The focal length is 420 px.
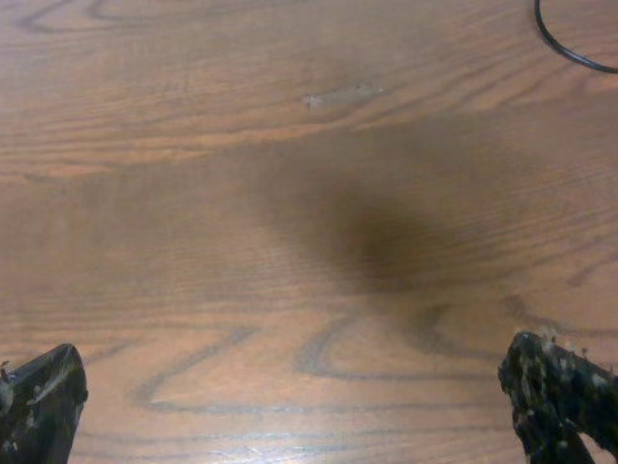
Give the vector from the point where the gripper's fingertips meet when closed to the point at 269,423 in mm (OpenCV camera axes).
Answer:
(-25, 114, 228)

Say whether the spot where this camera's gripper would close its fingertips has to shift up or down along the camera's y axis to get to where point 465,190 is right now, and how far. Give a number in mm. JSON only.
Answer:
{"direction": "up", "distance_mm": 72}

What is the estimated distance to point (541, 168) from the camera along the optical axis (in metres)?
0.385

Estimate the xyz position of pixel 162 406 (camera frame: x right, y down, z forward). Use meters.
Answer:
(-0.119, 0.142, 0.332)

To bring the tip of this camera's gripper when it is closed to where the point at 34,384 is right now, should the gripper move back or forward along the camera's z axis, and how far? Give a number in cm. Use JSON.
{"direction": "back", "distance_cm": 2.2}

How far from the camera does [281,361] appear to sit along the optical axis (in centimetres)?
33.9

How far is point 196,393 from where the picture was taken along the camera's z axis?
33.4cm

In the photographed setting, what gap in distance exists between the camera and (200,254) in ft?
1.241

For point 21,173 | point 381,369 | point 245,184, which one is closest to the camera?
point 381,369

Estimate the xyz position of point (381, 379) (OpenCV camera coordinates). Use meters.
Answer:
(0.056, 0.115, 0.329)

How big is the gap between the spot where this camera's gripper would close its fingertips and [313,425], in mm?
252

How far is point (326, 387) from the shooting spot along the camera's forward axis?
0.329 m

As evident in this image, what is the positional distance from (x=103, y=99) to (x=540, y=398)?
0.499 meters

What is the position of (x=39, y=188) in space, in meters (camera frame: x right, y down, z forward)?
(-0.283, -0.045, 0.419)

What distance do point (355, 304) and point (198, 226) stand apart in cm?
16.2

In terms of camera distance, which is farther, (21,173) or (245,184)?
(21,173)

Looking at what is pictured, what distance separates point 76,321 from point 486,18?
0.512m

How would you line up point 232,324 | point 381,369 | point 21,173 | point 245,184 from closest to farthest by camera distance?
point 381,369
point 232,324
point 245,184
point 21,173

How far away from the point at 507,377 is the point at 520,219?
30.6cm

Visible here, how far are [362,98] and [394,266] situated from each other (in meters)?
0.179

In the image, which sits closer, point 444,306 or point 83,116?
point 444,306

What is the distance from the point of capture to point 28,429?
0.074m

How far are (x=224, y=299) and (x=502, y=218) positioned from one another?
0.251 m

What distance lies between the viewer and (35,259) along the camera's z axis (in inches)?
15.31

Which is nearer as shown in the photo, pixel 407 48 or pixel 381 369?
pixel 381 369

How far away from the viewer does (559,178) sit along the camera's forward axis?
38.0 cm

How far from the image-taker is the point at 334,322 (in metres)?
0.347
